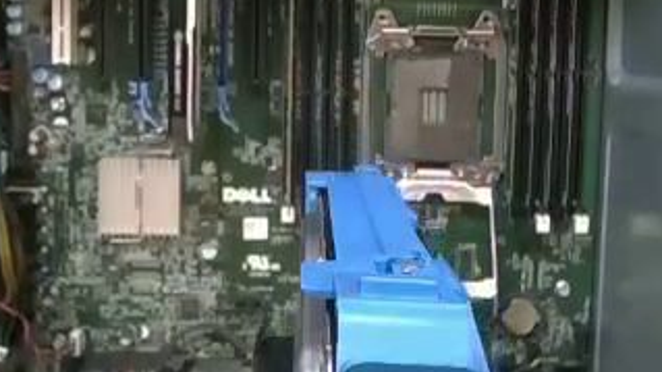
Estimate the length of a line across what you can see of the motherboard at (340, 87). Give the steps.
Physical size ≈ 31.3 cm
Opposite edges: (23, 96), (600, 81)
Size in pixels = √((600 - 23)² + (96 - 81)²) = 577 px
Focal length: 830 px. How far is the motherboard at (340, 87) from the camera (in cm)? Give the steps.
Distance from the camera = focal length · physical size / size in pixels = 830 · 31.3 / 577 = 45.0 cm
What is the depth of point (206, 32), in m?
0.385
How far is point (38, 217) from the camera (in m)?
0.453
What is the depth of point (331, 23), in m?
0.440
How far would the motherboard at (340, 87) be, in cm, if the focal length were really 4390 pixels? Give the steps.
Distance from the camera = focal length · physical size / size in pixels = 4390 · 31.3 / 577 = 238.1 cm
